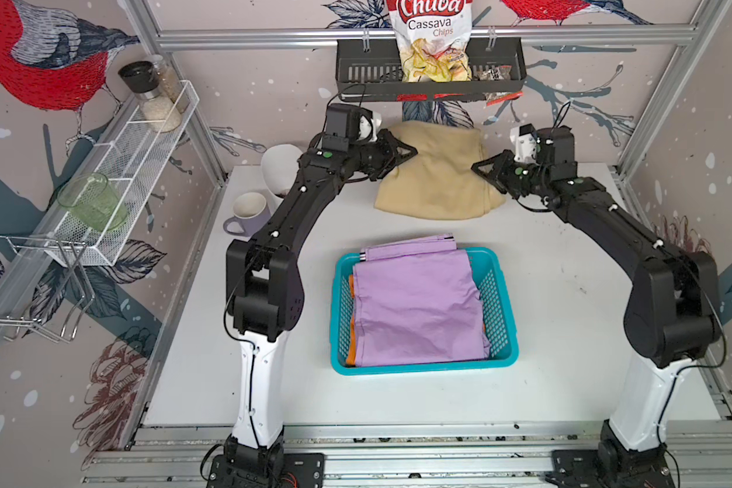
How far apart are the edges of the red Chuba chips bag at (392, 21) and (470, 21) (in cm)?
15.5
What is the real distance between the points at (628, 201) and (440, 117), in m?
0.58
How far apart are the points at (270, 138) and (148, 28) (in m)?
0.39
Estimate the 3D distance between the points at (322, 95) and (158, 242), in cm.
53.2
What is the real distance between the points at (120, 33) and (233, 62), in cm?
23.3
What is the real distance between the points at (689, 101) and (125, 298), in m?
1.34
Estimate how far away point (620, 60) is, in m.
1.05
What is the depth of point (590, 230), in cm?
64.6
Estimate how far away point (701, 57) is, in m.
0.96
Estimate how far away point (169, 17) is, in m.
0.93
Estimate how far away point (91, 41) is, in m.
0.80
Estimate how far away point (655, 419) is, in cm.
60.4
